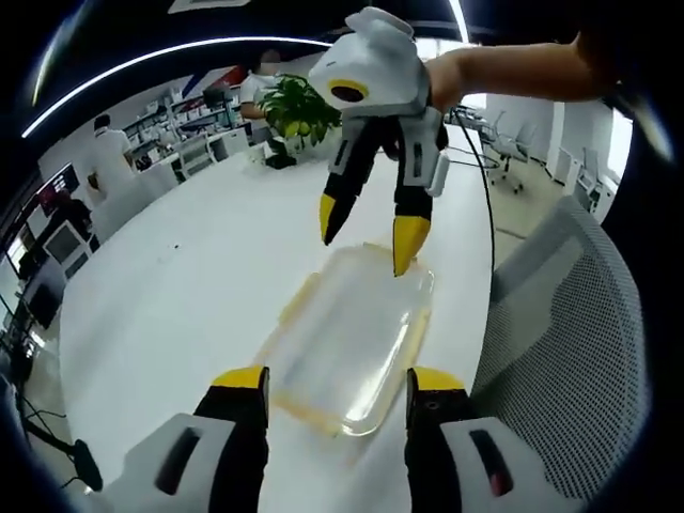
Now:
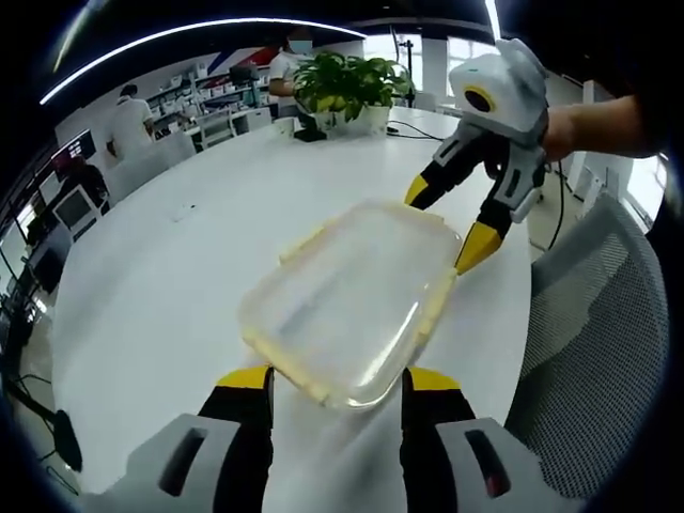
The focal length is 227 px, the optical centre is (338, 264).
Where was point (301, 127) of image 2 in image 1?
[273, 153]
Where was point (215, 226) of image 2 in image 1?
[200, 262]
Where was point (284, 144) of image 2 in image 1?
[258, 172]
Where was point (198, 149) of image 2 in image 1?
[179, 176]
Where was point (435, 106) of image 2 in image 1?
hidden
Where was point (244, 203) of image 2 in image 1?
[223, 239]
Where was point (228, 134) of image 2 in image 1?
[206, 158]
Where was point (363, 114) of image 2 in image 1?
[328, 136]
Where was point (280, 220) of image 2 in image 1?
[255, 254]
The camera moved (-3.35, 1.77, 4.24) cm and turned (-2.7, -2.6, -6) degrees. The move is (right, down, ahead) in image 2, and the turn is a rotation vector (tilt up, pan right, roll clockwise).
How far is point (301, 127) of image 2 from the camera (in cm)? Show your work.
In image 1: (273, 153)
Lens distortion: too large to triangulate
Estimated depth ≈ 80.4 cm
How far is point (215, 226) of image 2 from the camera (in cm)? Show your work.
In image 1: (200, 262)
Lens distortion: too large to triangulate
Estimated depth ≈ 33.5 cm
